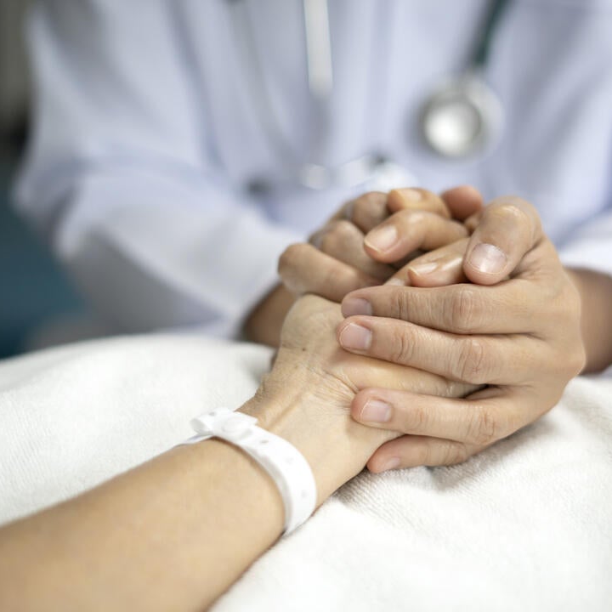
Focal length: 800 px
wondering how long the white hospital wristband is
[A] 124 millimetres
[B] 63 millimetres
B

